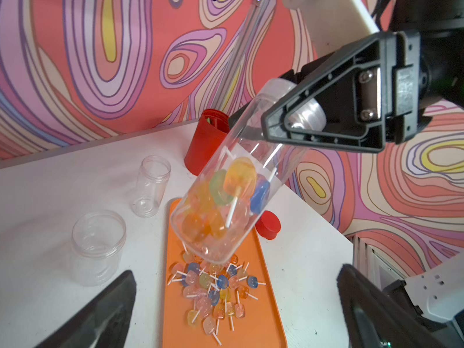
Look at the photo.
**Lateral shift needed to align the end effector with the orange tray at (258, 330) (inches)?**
2.1 inches to the right

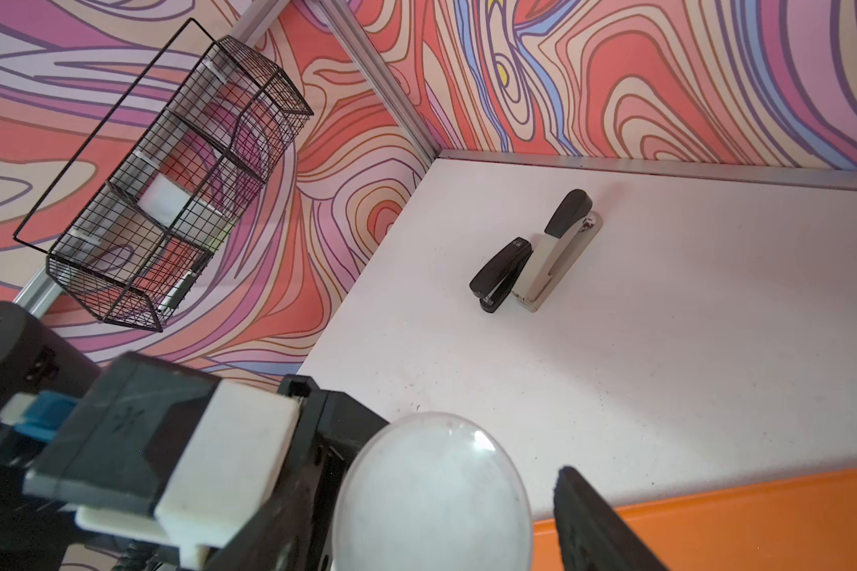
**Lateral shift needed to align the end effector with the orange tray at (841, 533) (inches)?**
11.1 inches to the right

